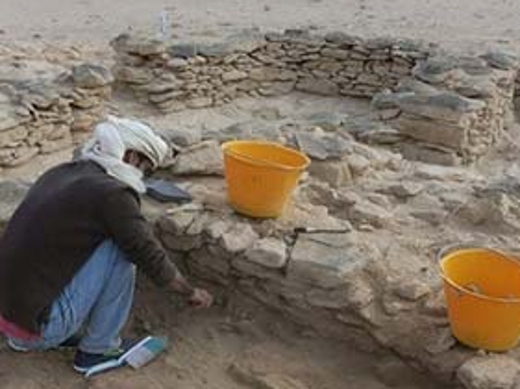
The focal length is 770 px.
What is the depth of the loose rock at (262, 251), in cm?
397.7
